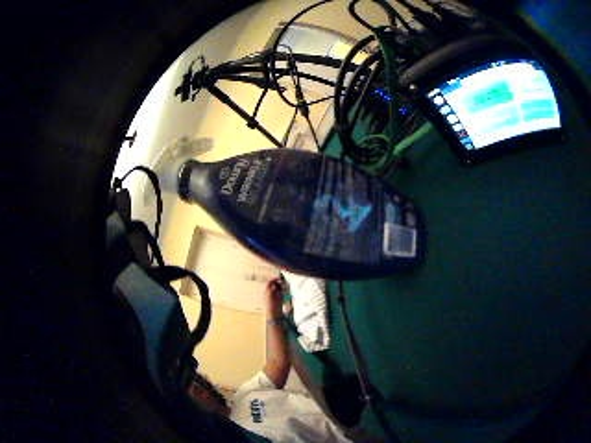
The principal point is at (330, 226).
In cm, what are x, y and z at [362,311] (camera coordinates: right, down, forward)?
(5.0, 13.2, 19.4)

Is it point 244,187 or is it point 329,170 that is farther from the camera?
point 329,170

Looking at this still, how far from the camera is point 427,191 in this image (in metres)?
0.139

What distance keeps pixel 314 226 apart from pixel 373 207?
54mm

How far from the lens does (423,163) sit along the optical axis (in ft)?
0.484

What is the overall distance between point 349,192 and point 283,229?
58mm

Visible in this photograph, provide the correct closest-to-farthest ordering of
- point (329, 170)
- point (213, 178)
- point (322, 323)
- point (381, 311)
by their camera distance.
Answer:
point (213, 178)
point (329, 170)
point (381, 311)
point (322, 323)

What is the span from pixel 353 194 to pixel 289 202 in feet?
0.168

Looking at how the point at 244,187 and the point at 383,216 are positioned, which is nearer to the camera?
the point at 244,187

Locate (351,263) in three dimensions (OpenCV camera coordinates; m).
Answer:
(0.015, 0.027, 0.100)

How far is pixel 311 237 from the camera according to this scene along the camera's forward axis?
9.1cm

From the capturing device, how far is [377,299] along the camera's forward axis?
174 millimetres

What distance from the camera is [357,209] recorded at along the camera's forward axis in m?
0.108

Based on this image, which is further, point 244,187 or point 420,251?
point 420,251

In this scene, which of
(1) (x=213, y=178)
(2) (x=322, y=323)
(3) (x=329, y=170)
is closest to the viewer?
(1) (x=213, y=178)

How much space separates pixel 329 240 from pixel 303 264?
24 mm

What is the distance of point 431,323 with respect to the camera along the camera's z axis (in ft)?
0.320

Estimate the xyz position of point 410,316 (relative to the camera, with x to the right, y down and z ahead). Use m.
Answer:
(0.087, 0.098, 0.122)

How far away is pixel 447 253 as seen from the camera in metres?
0.106

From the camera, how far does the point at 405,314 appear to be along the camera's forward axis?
12.9 centimetres

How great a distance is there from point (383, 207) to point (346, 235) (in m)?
0.045

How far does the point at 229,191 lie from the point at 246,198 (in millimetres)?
12

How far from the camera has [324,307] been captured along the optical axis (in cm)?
28.1
